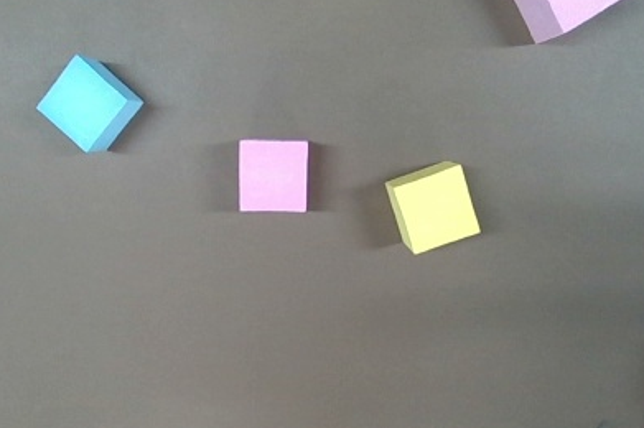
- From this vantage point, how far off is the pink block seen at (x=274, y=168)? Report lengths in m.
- About 0.560 m.
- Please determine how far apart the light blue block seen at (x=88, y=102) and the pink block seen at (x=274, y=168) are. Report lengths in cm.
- About 17.3 cm.
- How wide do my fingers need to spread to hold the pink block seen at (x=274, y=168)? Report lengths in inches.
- About 2.3 in.
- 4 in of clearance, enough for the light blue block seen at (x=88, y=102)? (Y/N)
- Y.
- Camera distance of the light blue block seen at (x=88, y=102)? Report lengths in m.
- About 0.559 m.
